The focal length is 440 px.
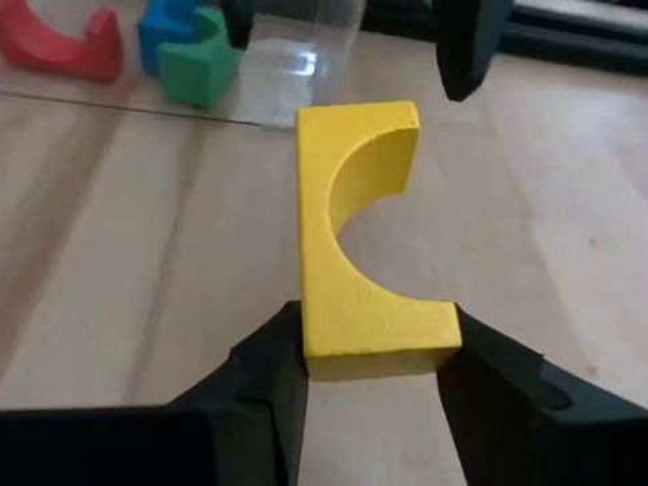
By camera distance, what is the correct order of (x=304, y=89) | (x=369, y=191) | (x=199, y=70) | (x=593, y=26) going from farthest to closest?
(x=593, y=26) → (x=304, y=89) → (x=199, y=70) → (x=369, y=191)

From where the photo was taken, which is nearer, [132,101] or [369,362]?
[369,362]

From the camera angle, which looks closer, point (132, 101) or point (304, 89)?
point (132, 101)

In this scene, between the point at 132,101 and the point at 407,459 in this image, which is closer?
the point at 407,459

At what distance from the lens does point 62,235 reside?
0.197m

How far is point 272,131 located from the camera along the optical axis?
26.9cm

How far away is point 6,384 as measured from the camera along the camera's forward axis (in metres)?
0.154

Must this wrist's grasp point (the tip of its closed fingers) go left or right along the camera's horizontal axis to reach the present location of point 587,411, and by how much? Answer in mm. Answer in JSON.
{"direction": "right", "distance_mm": 22}

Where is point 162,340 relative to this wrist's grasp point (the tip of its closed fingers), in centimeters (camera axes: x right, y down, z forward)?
(-7.6, 1.9, 6.4)

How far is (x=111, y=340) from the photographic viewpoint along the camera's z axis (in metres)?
0.169

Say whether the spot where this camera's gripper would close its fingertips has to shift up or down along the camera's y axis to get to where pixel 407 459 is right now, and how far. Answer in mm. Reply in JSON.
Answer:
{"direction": "down", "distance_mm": 59}

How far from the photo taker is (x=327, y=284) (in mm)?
86

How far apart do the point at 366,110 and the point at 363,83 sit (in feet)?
0.771

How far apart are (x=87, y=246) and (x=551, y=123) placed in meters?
0.323

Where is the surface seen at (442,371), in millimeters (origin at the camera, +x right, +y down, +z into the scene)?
(26, 28, 94)

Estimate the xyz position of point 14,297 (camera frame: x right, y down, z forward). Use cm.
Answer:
(-12.2, 2.2, 17.5)

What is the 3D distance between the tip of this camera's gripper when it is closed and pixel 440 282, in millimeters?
113

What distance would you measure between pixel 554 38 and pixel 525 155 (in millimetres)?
177

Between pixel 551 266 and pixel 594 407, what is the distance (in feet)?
0.630

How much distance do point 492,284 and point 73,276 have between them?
191 millimetres

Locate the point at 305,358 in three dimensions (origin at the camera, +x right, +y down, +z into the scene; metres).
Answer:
(-0.003, 0.021, 0.082)

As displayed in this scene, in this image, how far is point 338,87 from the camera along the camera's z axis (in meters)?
0.315

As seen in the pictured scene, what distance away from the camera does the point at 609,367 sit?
0.196 m

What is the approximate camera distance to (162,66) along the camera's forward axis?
0.825 feet

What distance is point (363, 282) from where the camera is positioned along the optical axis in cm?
8.6

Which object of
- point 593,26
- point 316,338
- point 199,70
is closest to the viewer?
point 316,338

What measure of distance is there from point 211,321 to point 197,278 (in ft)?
0.074
